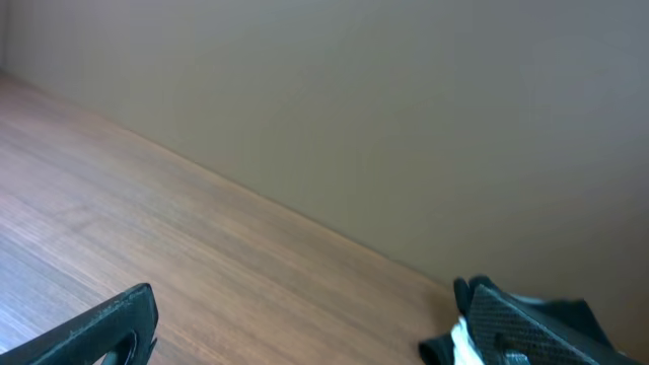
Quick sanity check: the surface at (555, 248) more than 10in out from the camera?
yes
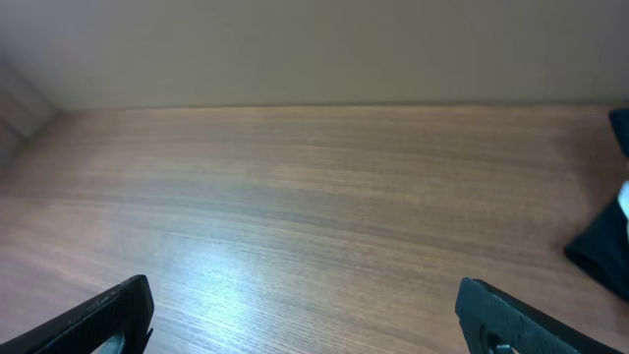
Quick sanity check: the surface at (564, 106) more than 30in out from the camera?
no
